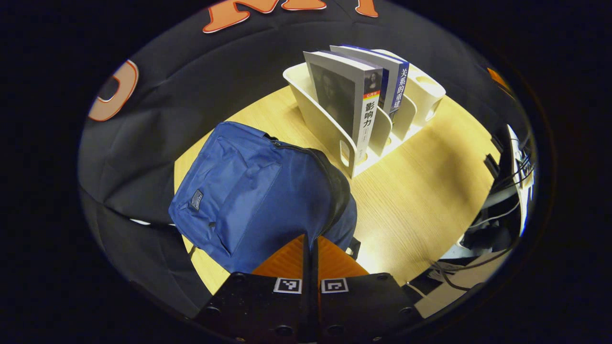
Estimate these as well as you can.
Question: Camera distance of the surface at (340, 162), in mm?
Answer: Approximately 325 millimeters

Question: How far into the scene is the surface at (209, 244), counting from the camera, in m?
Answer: Approximately 0.246 meters

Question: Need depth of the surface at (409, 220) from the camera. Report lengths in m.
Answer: Approximately 0.242 meters

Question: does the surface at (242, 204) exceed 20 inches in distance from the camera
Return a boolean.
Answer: False

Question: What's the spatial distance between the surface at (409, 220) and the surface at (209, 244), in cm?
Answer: Approximately 41.4 centimeters

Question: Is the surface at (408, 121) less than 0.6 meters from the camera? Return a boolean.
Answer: True

